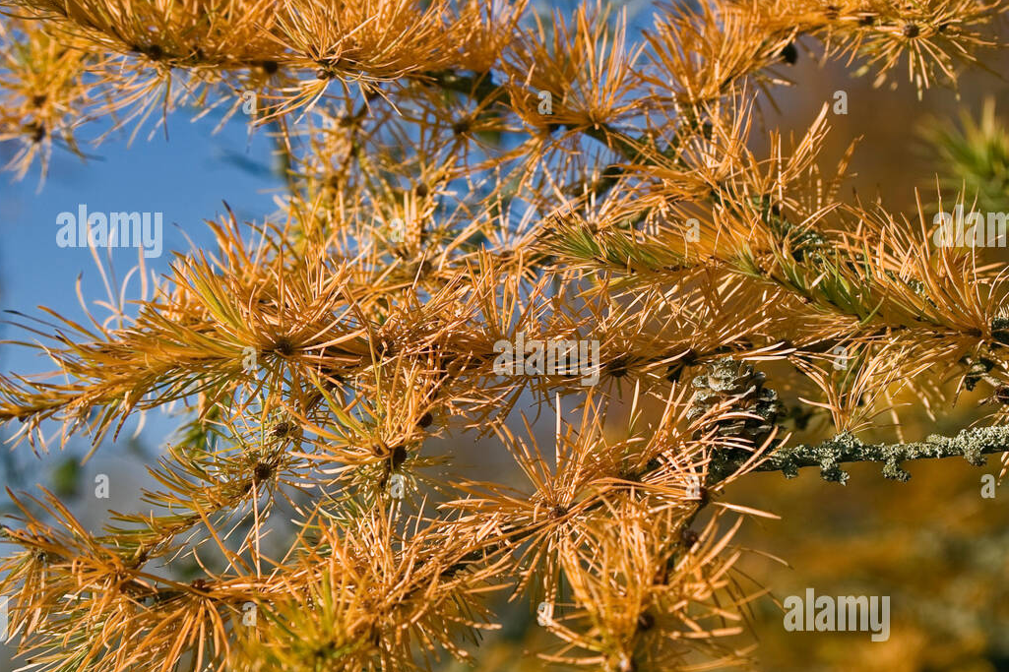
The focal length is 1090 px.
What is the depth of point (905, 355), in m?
0.32
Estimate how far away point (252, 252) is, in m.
0.33
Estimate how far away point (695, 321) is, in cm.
33.1
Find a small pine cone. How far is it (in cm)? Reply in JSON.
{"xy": [736, 399], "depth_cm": 30.7}
